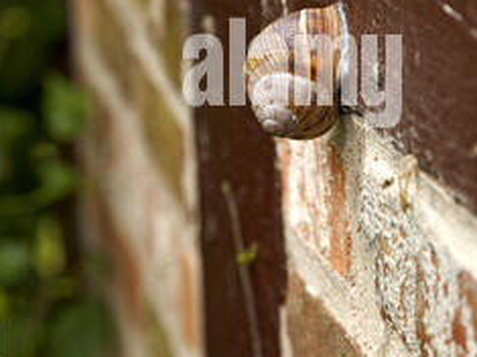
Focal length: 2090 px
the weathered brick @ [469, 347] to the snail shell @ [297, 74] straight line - 3.9 in
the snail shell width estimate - 1.5 in
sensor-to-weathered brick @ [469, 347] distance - 22.6 in
